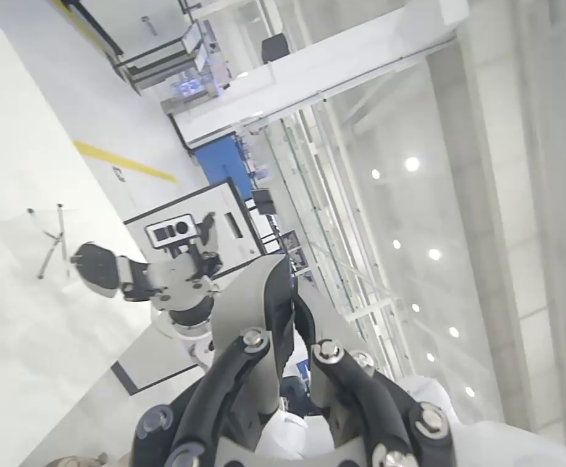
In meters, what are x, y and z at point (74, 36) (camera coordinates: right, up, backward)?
(-1.525, 1.414, -2.320)

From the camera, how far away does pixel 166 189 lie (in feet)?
9.256

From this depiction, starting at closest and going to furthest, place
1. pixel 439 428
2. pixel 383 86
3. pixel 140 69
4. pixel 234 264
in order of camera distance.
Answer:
pixel 439 428 < pixel 234 264 < pixel 140 69 < pixel 383 86

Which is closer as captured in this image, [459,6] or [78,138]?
[78,138]

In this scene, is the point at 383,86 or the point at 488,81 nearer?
the point at 488,81

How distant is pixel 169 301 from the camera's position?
334 mm

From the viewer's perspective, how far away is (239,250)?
126.0cm

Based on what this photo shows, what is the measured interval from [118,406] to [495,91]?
142.45 inches

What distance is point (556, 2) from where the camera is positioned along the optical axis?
2278mm

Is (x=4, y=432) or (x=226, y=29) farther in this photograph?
(x=226, y=29)

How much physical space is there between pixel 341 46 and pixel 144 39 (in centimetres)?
200.8

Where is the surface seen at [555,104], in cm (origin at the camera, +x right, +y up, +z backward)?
(232.7, 109.9, -245.4)

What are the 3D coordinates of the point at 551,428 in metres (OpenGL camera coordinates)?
(3.523, -2.519, -3.086)

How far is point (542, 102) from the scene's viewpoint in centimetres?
254.2

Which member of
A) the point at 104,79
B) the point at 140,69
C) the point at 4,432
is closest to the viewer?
the point at 4,432

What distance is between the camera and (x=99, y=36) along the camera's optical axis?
282.5 cm

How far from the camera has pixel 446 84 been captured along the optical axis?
3241 mm

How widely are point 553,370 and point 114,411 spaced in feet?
14.725

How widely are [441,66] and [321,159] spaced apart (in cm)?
222.1

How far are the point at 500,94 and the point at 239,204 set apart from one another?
9.166 feet

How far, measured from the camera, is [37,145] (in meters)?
0.478

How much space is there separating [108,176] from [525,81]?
139.16 inches

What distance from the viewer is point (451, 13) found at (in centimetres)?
254.6
